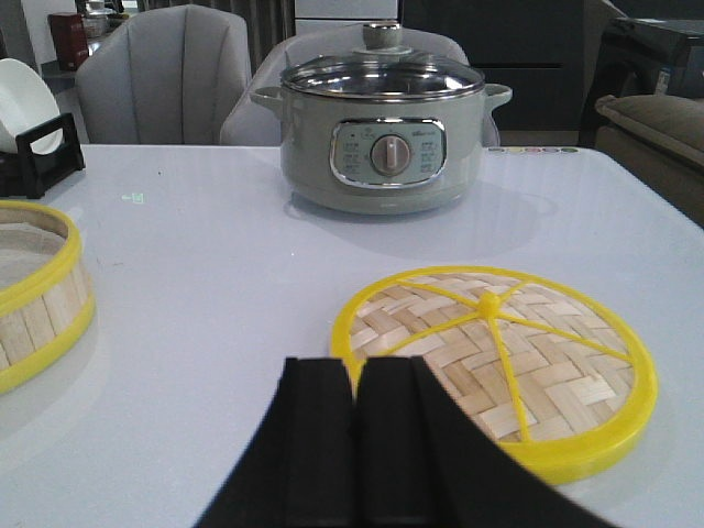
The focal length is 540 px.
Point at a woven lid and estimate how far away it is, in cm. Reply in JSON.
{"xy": [551, 374], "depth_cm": 33.8}
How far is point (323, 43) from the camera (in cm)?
101.1
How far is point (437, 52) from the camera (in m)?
0.970
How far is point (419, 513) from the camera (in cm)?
7.6
